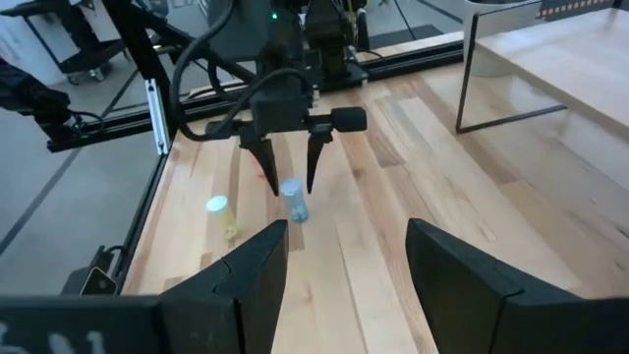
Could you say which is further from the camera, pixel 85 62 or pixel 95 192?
pixel 85 62

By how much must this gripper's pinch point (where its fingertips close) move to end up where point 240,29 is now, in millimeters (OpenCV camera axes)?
(-78, -150, 169)

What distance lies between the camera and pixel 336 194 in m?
0.46

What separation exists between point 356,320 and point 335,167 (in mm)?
247

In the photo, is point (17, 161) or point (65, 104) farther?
point (17, 161)

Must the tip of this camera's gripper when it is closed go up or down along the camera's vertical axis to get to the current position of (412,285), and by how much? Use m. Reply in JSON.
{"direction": "down", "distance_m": 0.095}

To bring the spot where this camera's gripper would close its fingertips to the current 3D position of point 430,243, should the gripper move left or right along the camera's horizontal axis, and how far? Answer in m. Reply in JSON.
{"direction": "right", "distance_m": 0.020}

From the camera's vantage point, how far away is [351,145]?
21.53 inches

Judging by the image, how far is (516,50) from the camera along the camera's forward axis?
381 mm

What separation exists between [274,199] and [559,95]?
0.36 meters

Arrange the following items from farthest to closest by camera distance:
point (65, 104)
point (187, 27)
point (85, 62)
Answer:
point (85, 62) → point (187, 27) → point (65, 104)

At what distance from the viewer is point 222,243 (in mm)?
429

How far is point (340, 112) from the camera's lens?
0.36m

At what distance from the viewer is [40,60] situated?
11.748ft

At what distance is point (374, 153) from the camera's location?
20.35 inches

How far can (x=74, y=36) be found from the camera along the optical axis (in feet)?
12.21

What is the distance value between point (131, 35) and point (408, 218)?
1.962 feet

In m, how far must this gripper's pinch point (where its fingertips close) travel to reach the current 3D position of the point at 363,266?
0.27

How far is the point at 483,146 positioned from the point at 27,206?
284.2 centimetres

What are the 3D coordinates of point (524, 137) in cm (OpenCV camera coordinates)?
(31.6, -6.4, 48.4)

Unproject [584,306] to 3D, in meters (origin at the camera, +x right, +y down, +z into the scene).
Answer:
(0.035, 0.017, 0.042)

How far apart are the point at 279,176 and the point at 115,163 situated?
0.39 m

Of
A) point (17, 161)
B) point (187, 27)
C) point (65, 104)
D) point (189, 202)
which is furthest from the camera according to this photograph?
point (17, 161)

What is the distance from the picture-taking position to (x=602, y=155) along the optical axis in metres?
0.43

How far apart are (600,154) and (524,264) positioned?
0.23 m

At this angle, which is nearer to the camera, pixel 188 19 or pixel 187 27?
pixel 187 27

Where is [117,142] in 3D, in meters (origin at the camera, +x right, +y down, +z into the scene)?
(-0.463, -0.086, 0.733)
